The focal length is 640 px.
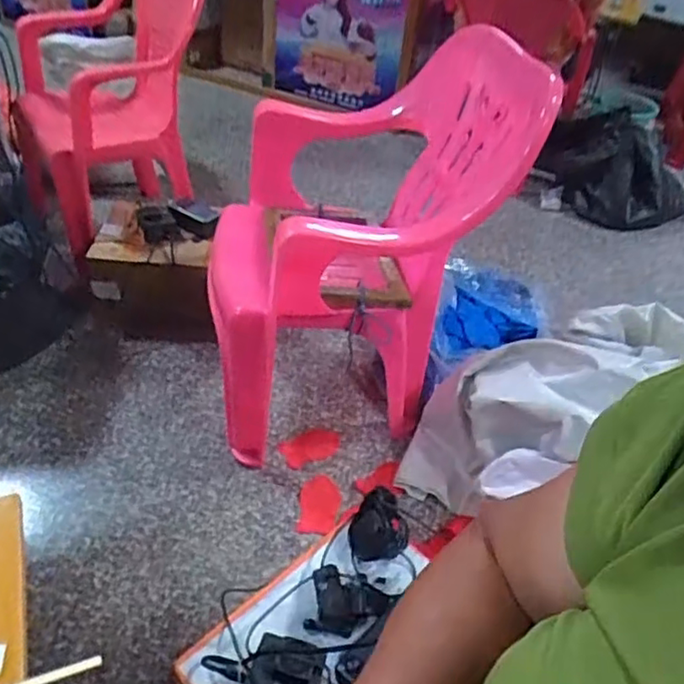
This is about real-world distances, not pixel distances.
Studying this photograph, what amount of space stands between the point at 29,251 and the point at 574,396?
101.5 cm

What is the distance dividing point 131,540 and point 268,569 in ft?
0.755

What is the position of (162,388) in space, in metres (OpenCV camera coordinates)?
(-0.370, 0.097, 1.315)

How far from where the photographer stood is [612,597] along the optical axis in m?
0.245

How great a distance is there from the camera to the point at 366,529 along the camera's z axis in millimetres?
821

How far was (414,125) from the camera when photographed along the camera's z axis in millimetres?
1265

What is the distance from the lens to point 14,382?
1.289 m

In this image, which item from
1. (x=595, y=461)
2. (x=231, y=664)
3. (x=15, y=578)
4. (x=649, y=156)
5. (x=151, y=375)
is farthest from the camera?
(x=649, y=156)

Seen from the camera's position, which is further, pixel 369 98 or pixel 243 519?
pixel 369 98

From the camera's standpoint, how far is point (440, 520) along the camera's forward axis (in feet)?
3.622

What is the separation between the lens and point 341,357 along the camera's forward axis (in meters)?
1.418

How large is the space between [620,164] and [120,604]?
6.265 ft

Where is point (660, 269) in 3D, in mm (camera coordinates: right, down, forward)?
(970, -222, 1937)

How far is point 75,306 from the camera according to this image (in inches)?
55.96

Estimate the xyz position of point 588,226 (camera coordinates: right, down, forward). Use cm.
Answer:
(80.2, -37.7, 207.3)

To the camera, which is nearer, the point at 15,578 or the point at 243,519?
the point at 15,578

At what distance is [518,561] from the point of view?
0.362 m

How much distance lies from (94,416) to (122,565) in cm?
34.8

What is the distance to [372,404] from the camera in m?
1.316

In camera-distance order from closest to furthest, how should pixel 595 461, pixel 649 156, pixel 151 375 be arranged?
pixel 595 461
pixel 151 375
pixel 649 156

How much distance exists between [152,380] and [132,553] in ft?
1.330

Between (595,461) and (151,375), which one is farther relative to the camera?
(151,375)

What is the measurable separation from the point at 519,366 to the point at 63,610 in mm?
821
